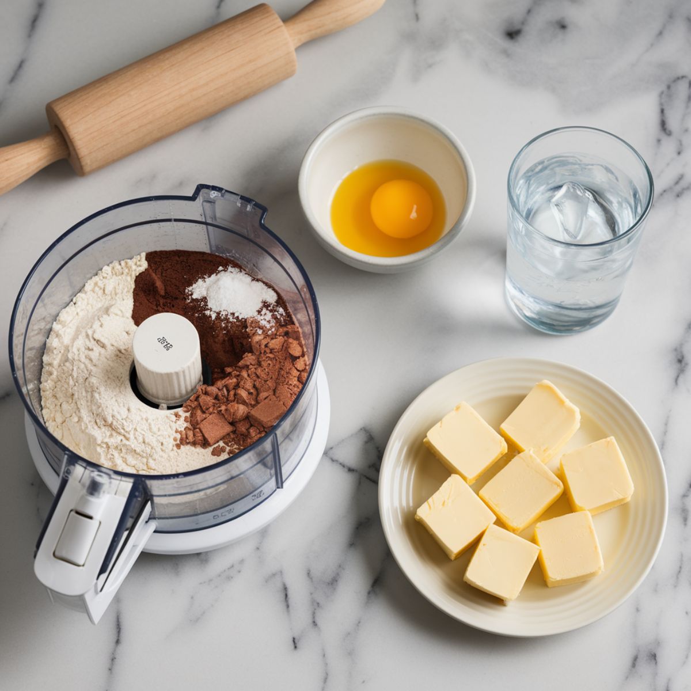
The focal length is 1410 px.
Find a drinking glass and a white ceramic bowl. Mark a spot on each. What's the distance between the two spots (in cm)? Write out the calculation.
Drinking glass: at (573, 227), depth ≈ 84.1 cm
White ceramic bowl: at (380, 145), depth ≈ 87.3 cm
Offset in the image plane ≈ 12.5 cm
Depth offset = 87.3 − 84.1 = 3.2 cm
Distance = √(offset in the image plane² + depth offset²) = √(12.5² + 3.2²) = 12.9 cm
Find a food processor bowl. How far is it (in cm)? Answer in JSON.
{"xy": [158, 495], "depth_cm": 74.0}
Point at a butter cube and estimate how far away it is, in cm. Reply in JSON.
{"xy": [465, 443], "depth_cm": 79.7}
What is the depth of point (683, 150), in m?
0.901
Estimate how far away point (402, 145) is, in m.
0.871
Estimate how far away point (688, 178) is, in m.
0.894
